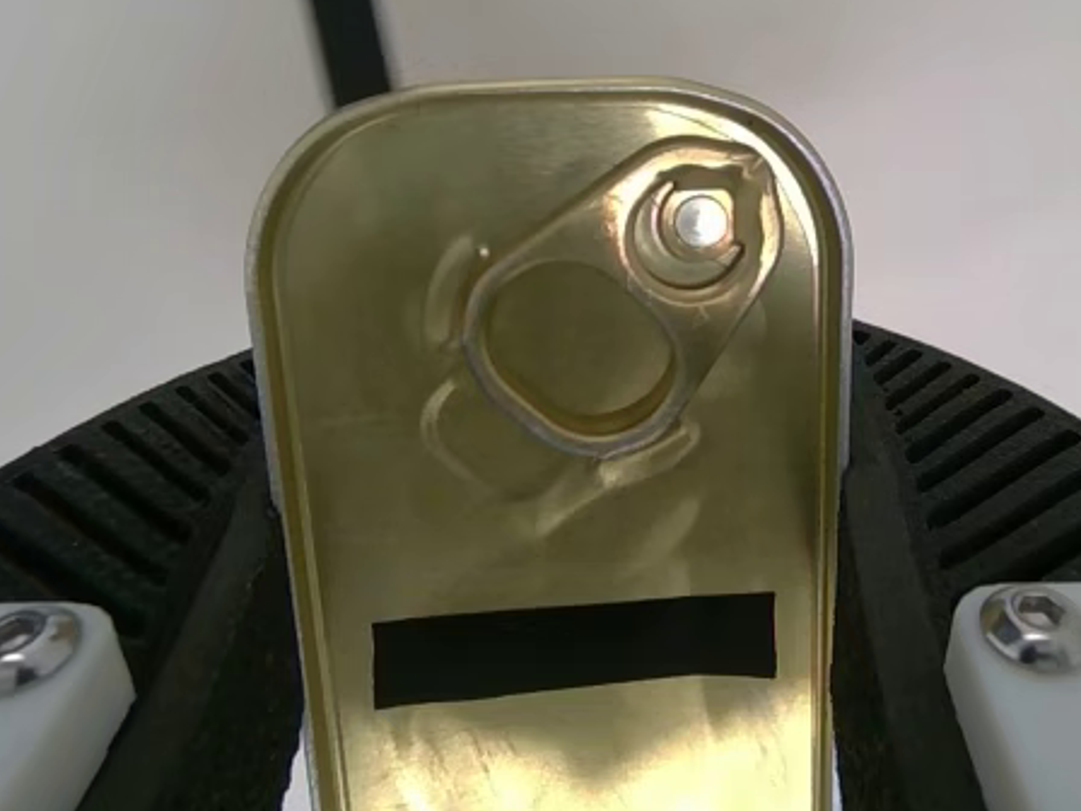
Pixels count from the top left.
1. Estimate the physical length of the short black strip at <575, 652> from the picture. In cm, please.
3.8 cm
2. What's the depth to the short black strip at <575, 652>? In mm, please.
91 mm
